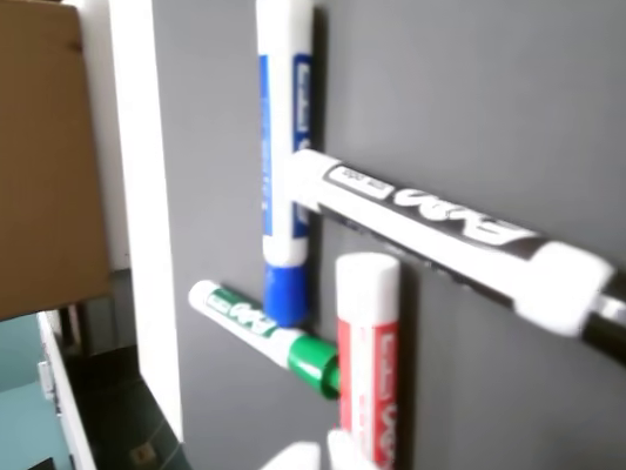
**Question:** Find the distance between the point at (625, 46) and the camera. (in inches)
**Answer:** The point at (625, 46) sits about 3in away.

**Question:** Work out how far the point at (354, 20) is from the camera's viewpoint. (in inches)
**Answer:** The camera is 5in from the point at (354, 20).

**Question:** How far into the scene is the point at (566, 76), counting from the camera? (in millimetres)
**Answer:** It's about 82mm away.

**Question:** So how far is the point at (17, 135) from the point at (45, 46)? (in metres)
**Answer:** Around 0.12m, point to point.

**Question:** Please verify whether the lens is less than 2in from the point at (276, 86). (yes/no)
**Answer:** no

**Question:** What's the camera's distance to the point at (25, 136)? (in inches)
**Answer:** It's about 20in away.

